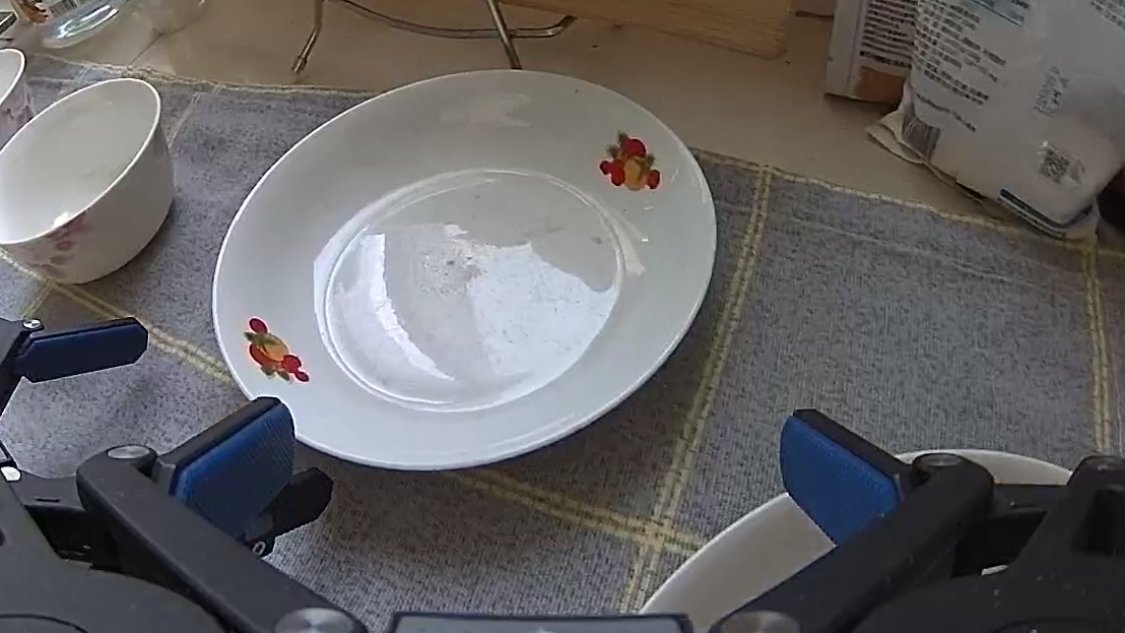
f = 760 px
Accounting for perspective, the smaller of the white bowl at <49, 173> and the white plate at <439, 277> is the white bowl.
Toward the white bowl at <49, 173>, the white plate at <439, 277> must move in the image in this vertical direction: up.
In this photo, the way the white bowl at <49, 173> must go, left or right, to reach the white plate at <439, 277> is right.
